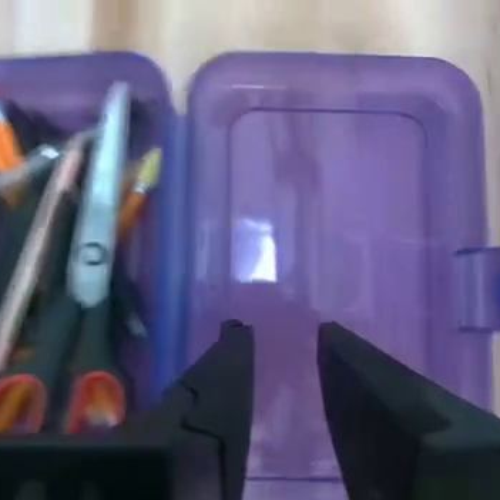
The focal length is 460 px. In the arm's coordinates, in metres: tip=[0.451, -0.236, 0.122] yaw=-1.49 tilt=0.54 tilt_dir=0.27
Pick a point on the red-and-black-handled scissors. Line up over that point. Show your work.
Red-and-black-handled scissors: pixel (77, 308)
Spot straight below the gripper: (289, 337)
Error right in the image ~ -0.100 m
Error up in the image ~ 0.013 m
Image right, in the arm's axes = (cos(yaw), sin(yaw)) = (cos(-1.49), sin(-1.49)) = (0.081, -0.997)
Image up, in the arm's axes = (-sin(yaw), cos(yaw)) = (0.997, 0.081)
Move = error right * image right + error up * image up = -0.100 * (0.081, -0.997) + 0.013 * (0.997, 0.081) = (0.005, 0.101) m
New position = tip + move = (0.451, -0.236) + (0.005, 0.101) = (0.456, -0.135) m
Length of the move = sqrt(0.005**2 + 0.101**2) = 0.101 m
Lined up before moving (within 0.02 m)? 0.101 >= 0.02, so no
